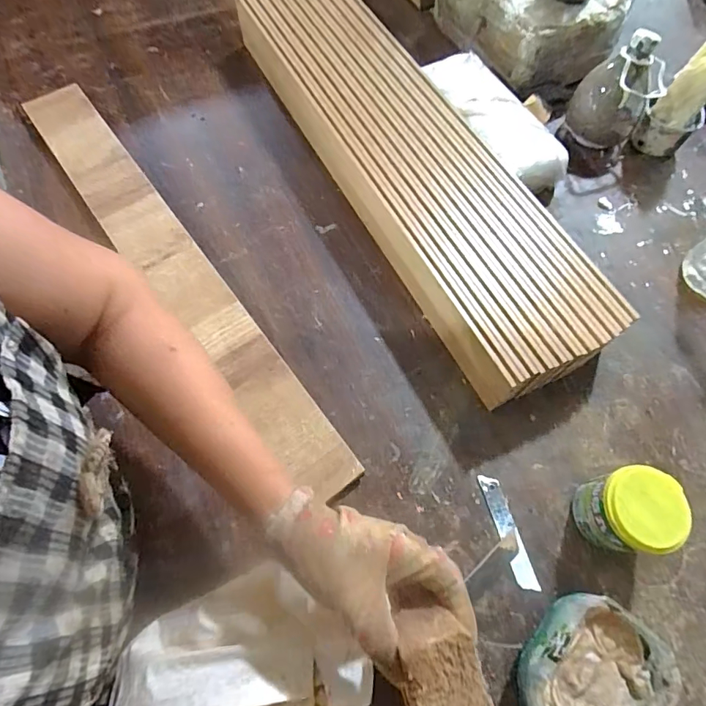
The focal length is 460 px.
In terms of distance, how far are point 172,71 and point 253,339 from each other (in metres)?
0.47

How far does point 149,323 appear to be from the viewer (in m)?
0.33

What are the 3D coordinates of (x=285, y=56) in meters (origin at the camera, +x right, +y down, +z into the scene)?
(-0.094, -0.414, 0.628)

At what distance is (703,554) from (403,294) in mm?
380

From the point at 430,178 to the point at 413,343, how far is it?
182 millimetres

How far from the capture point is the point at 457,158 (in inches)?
19.46

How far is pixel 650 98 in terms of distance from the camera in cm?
53.1

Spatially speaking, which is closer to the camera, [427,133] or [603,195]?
[427,133]

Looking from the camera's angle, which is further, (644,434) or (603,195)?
(603,195)

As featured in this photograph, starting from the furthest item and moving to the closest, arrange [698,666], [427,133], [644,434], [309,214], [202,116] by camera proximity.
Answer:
[202,116], [309,214], [427,133], [644,434], [698,666]

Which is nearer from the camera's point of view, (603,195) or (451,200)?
(451,200)

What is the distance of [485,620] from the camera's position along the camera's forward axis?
1.286 ft

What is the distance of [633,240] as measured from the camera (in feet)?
1.77

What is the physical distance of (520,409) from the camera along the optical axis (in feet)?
1.52

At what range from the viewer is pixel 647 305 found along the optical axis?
0.50 meters

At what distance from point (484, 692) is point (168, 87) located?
2.550 feet

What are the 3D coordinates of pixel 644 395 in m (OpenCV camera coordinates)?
(0.306, 0.045, 0.465)

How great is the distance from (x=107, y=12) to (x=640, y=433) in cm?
96.6

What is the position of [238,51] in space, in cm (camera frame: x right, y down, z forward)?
(-17.7, -46.8, 70.1)

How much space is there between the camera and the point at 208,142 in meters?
0.62

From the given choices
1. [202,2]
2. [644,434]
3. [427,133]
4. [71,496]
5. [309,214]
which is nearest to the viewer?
[71,496]

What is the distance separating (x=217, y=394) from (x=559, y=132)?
1.873 feet

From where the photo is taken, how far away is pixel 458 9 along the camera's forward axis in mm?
630
